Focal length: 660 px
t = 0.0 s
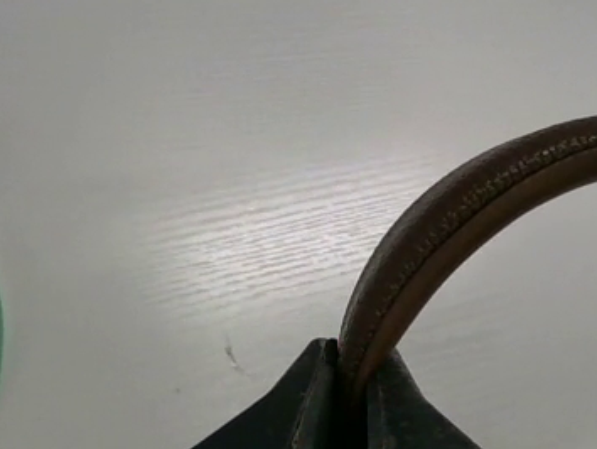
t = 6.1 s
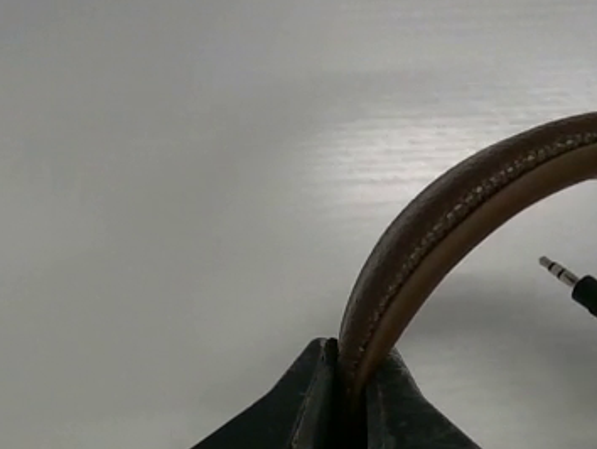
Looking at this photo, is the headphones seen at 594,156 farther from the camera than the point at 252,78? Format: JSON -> {"value": false}
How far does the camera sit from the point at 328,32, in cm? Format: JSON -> {"value_cm": 25.6}
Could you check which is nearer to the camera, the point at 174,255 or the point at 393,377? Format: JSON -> {"value": "point at 393,377"}
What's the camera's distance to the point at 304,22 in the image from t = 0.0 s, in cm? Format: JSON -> {"value_cm": 34.5}
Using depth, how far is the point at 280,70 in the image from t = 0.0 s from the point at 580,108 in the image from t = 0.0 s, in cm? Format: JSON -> {"value_cm": 17.0}
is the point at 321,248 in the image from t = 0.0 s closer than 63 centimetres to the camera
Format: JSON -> {"value": true}
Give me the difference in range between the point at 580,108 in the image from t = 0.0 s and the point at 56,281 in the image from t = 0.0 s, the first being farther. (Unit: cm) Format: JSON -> {"value_cm": 8.6}
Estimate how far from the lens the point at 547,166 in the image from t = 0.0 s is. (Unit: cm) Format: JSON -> {"value_cm": 12.3}
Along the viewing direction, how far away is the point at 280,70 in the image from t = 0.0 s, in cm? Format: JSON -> {"value_cm": 33.3}
